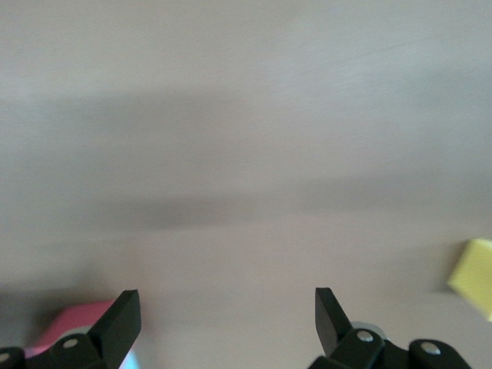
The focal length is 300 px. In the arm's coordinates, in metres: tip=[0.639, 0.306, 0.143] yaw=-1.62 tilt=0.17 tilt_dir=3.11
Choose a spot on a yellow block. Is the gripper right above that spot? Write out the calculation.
Yellow block: at (470, 280)
Where the gripper would land: (235, 204)
Error right in the image ≈ 0.253 m
Error up in the image ≈ -0.086 m
Image right, in the arm's axes = (cos(yaw), sin(yaw)) = (cos(-1.62), sin(-1.62)) = (-0.049, -0.999)
Image up, in the arm's axes = (-sin(yaw), cos(yaw)) = (0.999, -0.049)
Move = error right × image right + error up × image up = 0.253 × (-0.049, -0.999) + (-0.086) × (0.999, -0.049) = (-0.098, -0.249) m
New position = tip + move = (0.639, 0.306) + (-0.098, -0.249) = (0.541, 0.057) m
Distance to move = √((-0.098)² + (-0.249)²) = 0.268 m
Lined up (within 0.02 m)? 0.268 ≥ 0.02, so no
